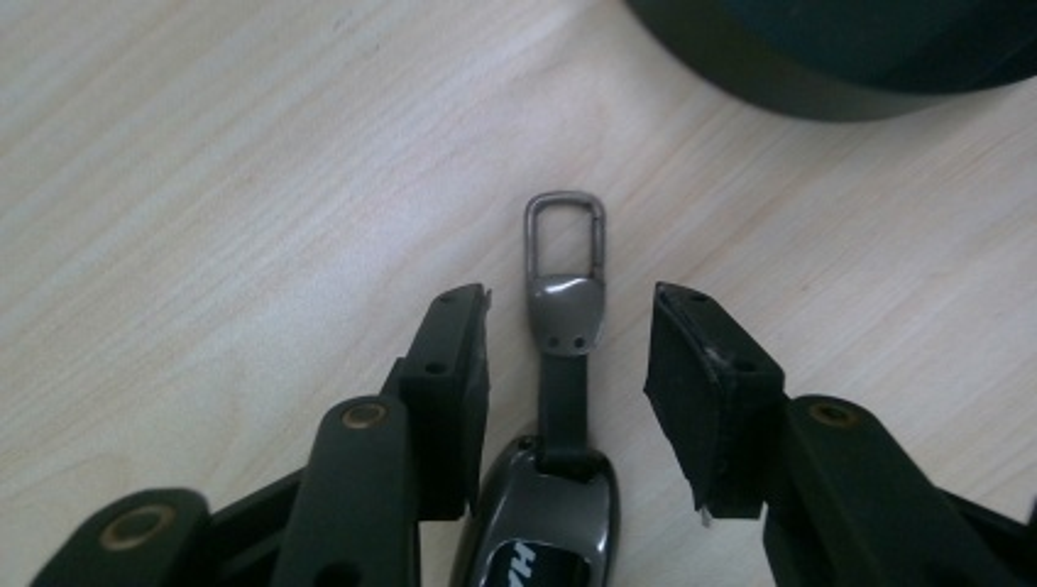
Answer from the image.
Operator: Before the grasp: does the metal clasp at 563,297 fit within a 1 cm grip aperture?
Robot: no
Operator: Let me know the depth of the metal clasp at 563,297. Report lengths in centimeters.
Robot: approximately 13.9 cm
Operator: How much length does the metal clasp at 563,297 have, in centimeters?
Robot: approximately 4.3 cm
